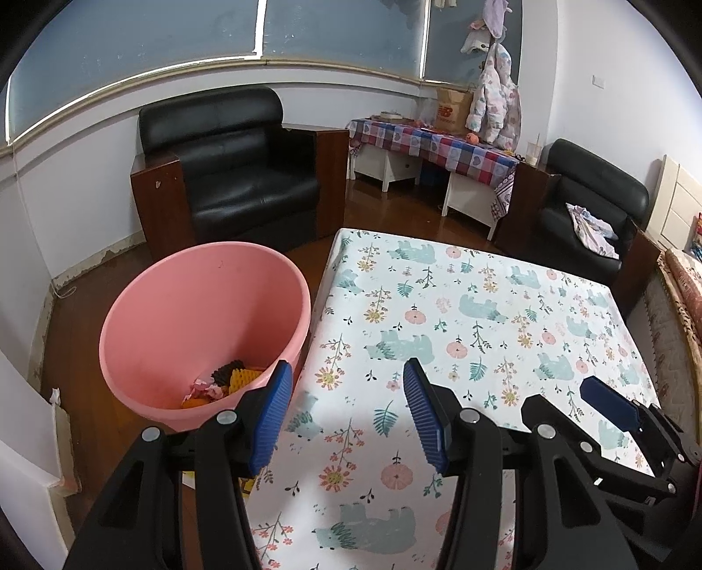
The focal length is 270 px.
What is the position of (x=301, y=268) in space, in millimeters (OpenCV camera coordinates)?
(-206, -126, 1145)

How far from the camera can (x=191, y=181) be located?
1.043 m

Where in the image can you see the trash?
(221, 382)

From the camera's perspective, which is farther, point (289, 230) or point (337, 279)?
point (289, 230)

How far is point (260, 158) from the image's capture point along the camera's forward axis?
124.4 centimetres

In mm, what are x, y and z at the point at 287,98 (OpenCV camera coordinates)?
(-404, -1297, 1375)

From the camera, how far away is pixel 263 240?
1.077m

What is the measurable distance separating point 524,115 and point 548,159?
0.357m

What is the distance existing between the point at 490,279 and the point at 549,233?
3.679 feet

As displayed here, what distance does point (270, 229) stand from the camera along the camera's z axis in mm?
1069

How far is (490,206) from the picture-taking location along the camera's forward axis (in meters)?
1.380

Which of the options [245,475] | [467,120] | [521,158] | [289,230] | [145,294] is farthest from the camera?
[467,120]

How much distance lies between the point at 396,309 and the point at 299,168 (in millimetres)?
1047

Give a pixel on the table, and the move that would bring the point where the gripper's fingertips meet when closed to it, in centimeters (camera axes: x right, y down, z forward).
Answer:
(483, 307), offset (16.4, -2.3, 17.3)

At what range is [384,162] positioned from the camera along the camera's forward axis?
181.6cm

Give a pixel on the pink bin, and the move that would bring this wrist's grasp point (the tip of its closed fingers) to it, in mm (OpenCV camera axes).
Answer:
[144,333], offset (-245, 8, 123)

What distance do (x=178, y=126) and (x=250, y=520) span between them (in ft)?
4.859

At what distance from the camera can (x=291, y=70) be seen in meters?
1.216

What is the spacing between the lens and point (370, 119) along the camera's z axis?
1.836 m

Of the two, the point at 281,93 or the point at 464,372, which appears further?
the point at 281,93
